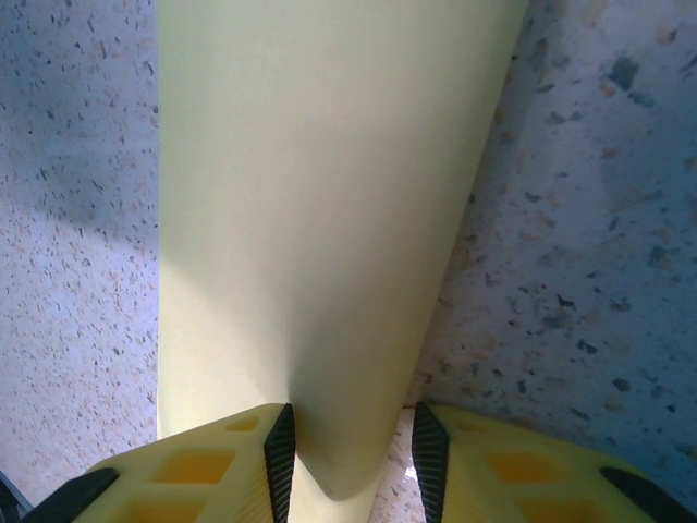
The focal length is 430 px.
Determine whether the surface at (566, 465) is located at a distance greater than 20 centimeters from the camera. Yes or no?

no

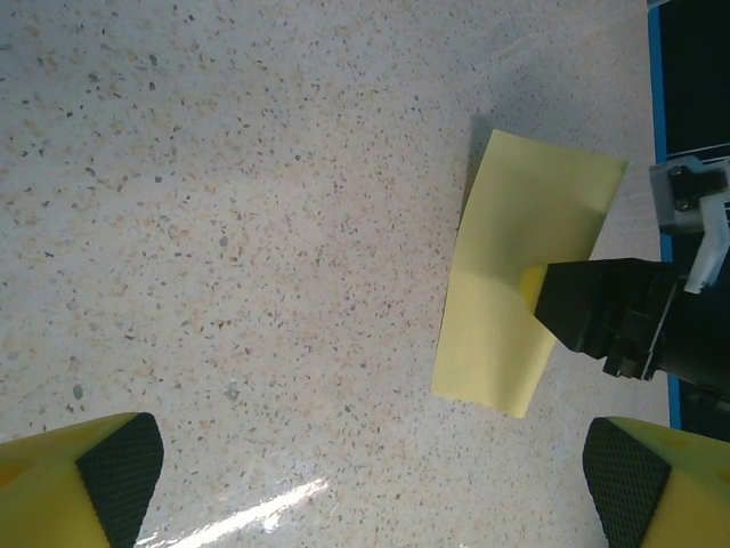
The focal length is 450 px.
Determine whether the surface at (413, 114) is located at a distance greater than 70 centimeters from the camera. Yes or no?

no

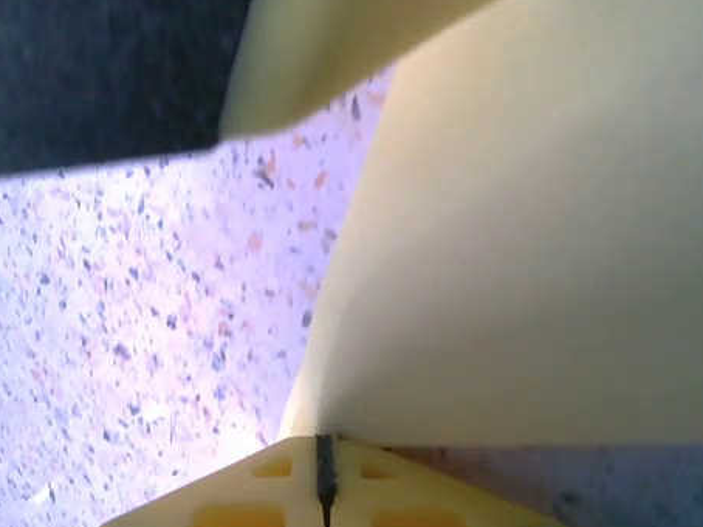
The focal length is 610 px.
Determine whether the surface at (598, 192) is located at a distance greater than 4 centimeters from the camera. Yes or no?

yes

